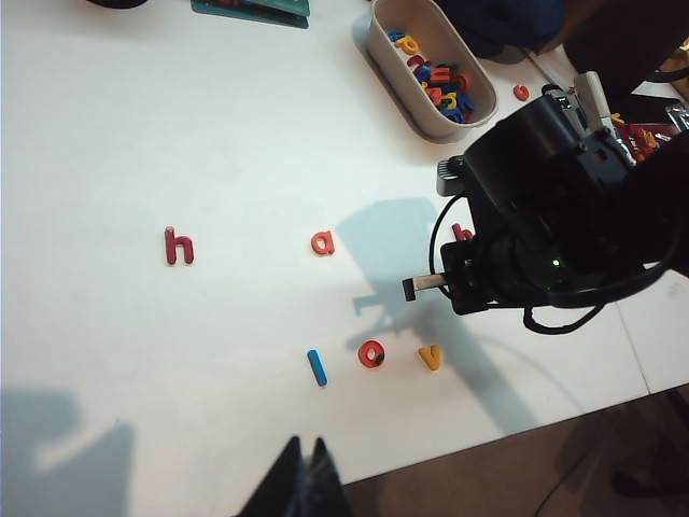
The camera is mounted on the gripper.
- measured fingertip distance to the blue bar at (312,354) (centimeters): 33.2
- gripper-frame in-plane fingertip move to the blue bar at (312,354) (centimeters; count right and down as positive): -2.9, 19.8
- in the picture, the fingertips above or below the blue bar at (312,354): below
